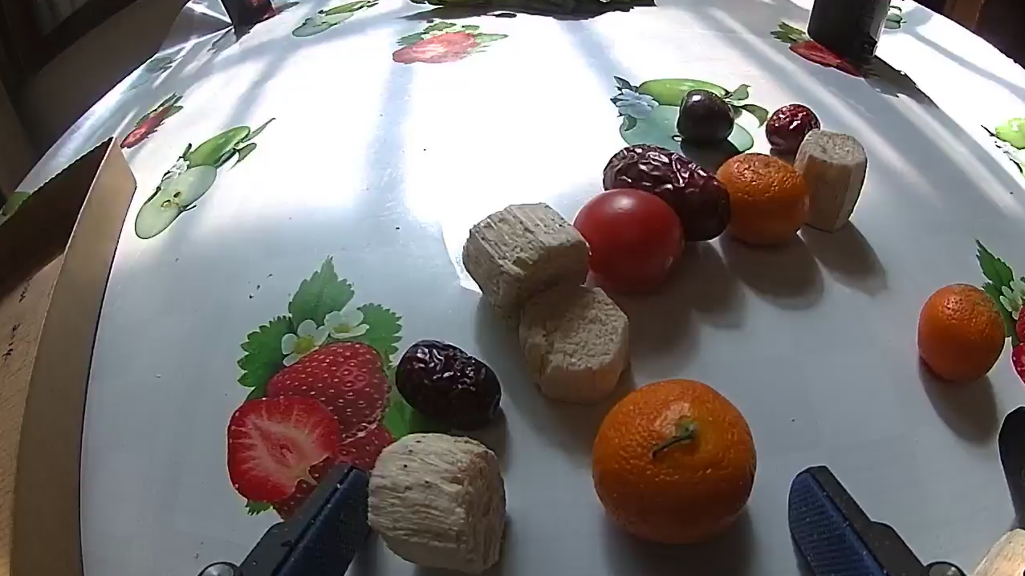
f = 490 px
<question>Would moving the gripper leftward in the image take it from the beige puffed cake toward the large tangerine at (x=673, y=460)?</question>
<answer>No.</answer>
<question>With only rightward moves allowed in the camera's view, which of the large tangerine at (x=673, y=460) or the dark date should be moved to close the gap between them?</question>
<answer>The dark date.</answer>
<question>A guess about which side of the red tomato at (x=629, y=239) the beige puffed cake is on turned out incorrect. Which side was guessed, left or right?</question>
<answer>Right.</answer>
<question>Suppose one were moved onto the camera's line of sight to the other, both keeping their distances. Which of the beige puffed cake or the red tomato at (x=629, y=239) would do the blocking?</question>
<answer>The beige puffed cake.</answer>
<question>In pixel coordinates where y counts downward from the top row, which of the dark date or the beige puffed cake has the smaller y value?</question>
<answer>The dark date.</answer>
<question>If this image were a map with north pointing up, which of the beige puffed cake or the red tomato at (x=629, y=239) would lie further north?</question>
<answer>The red tomato.</answer>
